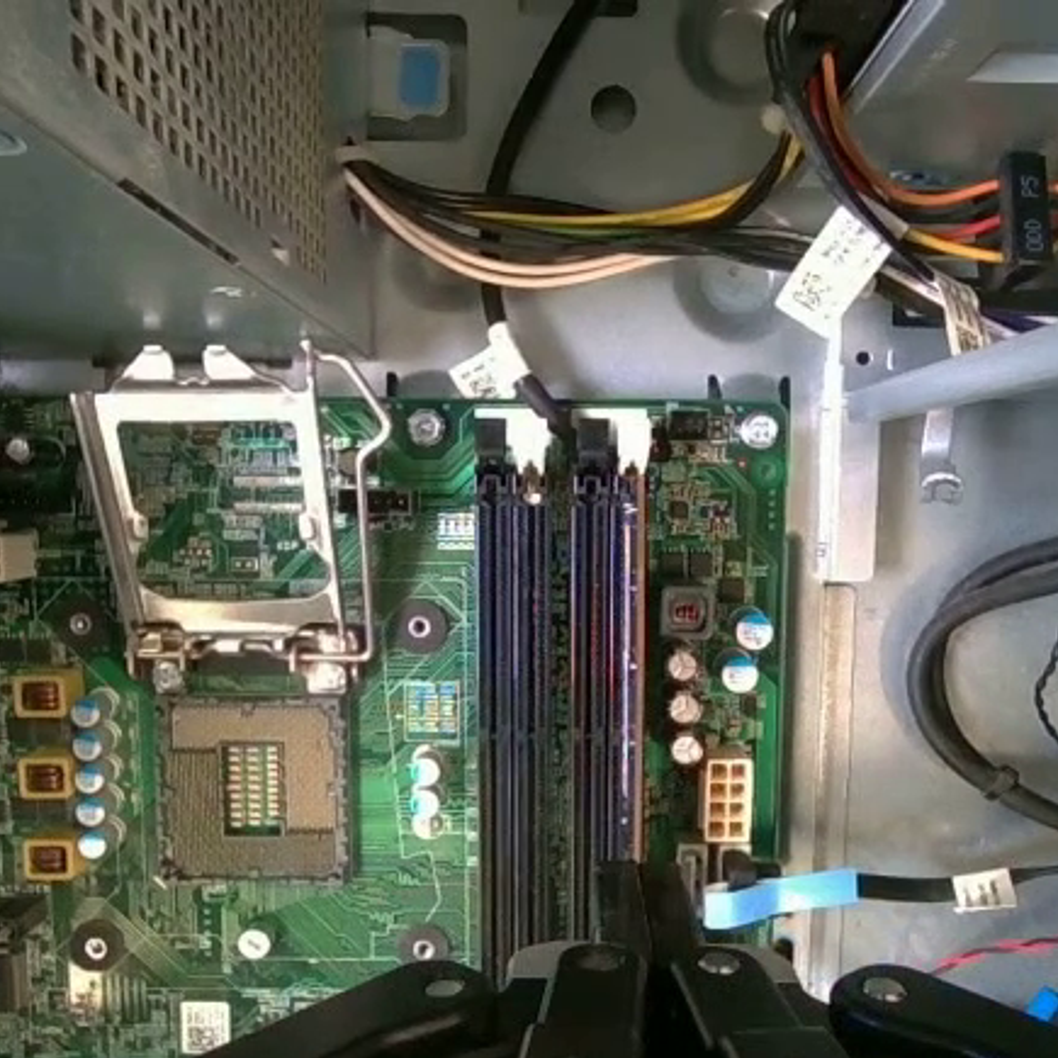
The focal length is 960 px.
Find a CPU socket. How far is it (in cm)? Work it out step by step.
Pixel: (249, 791)
Endpoints: (164, 789), (346, 789)
Size in pixels = 346 - 164 = 182 px
Actual size: about 4.1 cm
Depth = focal length * actual size / size in pixels = 960 * 4.1 / 182 = 21.6 cm
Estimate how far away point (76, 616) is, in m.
0.21
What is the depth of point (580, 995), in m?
0.10
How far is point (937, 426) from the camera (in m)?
0.20
